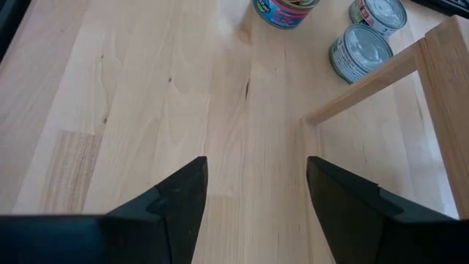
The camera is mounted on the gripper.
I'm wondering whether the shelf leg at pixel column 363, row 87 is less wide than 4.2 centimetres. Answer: yes
